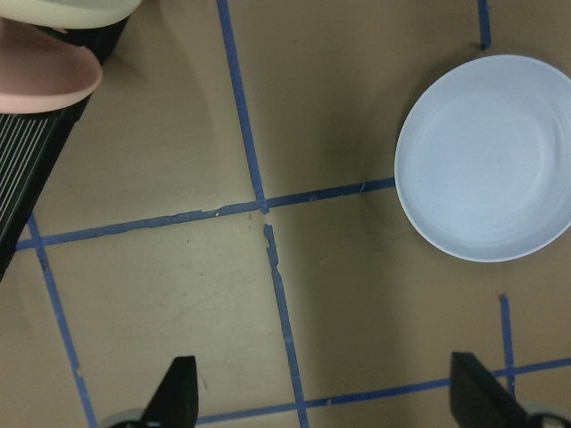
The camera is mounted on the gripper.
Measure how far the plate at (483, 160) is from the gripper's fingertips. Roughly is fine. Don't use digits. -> thirteen inches
